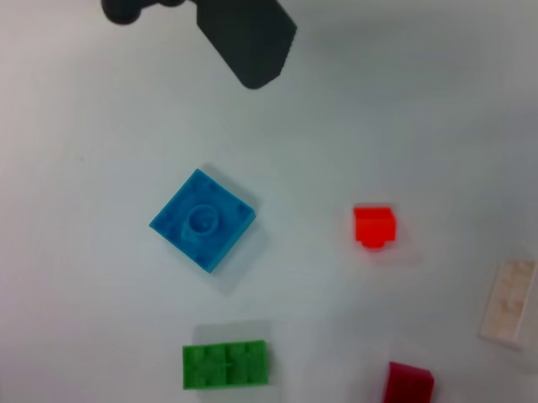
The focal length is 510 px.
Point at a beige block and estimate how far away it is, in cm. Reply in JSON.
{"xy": [506, 300], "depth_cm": 19.1}
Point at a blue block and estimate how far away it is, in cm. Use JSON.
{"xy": [203, 220], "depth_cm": 21.0}
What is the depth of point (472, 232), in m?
0.21
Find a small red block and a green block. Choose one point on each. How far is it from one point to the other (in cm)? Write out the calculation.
Small red block: pixel (376, 225), depth ≈ 20.0 cm
Green block: pixel (225, 365), depth ≈ 19.1 cm
Gap in the image plane ≈ 7.8 cm
Depth gap = 20.0 − 19.1 = 0.9 cm
Total distance = √(gap in the image plane² + depth gap²) = √(7.8² + 0.9²) = 7.9 cm
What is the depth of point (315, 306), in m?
0.20
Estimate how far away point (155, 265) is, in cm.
21.5
